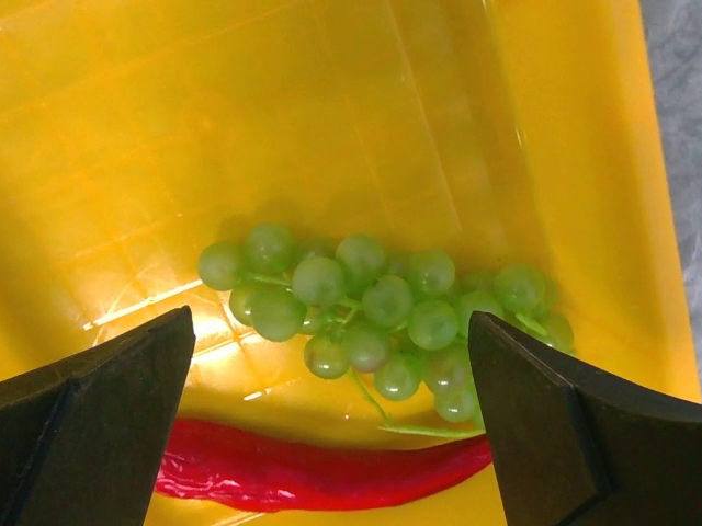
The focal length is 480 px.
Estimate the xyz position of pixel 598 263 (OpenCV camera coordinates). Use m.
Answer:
(0.090, 0.000, 0.173)

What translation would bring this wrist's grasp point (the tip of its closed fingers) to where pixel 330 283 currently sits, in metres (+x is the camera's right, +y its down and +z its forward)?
(-0.001, -0.011, 0.012)

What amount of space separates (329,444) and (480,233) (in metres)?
0.115

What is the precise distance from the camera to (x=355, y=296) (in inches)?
6.77

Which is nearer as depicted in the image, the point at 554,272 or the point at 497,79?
the point at 497,79

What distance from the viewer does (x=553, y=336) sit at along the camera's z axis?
17.9 centimetres

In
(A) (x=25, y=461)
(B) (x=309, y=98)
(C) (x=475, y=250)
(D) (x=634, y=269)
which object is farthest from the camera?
(C) (x=475, y=250)

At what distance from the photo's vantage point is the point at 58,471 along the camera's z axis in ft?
0.263

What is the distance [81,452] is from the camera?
0.087 m

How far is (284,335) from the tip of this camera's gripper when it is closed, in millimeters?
24

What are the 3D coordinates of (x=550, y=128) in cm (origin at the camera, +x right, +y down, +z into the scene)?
(7.0, -4.7, 16.7)

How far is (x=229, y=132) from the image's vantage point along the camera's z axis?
0.576 ft

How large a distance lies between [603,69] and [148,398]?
0.485 feet

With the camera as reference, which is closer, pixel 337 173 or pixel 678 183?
pixel 337 173

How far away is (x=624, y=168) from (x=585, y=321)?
0.264ft

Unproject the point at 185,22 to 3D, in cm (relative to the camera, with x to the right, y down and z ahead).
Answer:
(-5.7, -8.3, 16.3)

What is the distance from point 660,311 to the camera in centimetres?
15.1

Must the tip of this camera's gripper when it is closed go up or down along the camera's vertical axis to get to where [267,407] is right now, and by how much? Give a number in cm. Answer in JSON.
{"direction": "down", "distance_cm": 4.5}

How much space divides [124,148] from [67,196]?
2.8 centimetres

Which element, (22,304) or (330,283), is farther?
(22,304)

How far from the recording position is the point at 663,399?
0.254 feet

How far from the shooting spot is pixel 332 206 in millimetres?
188

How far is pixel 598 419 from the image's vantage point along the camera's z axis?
2.85 inches

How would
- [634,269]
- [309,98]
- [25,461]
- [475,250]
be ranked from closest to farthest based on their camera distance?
[25,461] < [634,269] < [309,98] < [475,250]

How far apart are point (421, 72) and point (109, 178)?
0.402 ft

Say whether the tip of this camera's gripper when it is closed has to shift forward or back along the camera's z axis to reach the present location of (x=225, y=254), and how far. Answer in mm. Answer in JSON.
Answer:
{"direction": "forward", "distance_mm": 22}

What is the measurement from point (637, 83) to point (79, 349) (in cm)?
21.5
